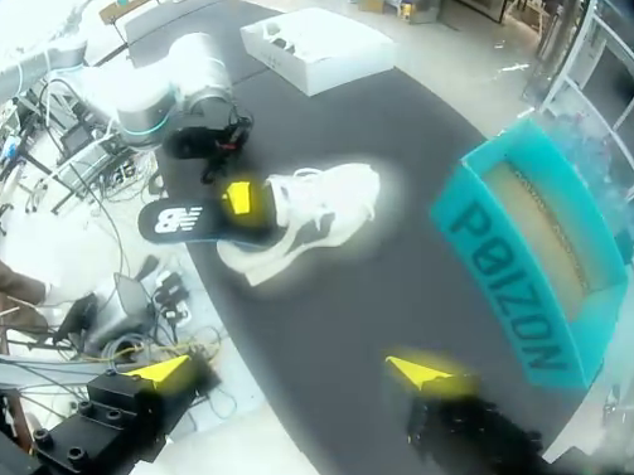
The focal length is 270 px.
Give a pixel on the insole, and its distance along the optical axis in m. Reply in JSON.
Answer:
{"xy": [189, 221], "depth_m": 0.290}

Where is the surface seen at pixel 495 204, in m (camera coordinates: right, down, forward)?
(0.239, -0.050, 0.295)

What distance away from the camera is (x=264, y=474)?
839 millimetres

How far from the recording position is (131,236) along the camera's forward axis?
52.74 inches

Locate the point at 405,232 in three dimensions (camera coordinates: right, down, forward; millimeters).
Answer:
(154, -11, 449)

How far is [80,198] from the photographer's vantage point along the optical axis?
149.6cm

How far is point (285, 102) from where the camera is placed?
0.59 m

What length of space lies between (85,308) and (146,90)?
1.00m

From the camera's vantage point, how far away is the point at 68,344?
2.304 ft

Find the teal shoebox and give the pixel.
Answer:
(540, 263)

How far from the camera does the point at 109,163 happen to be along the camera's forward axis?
1.49 meters

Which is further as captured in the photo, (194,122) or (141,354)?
(141,354)

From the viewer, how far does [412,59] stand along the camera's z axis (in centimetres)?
57.6

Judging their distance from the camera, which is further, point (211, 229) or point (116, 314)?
point (116, 314)

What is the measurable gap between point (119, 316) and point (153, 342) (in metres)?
0.20

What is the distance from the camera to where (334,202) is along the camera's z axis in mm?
393

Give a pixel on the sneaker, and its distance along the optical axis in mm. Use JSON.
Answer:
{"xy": [306, 212], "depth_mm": 365}

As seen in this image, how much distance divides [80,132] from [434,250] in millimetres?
2184

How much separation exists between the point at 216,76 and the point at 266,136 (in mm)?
211

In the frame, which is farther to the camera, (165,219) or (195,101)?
(195,101)
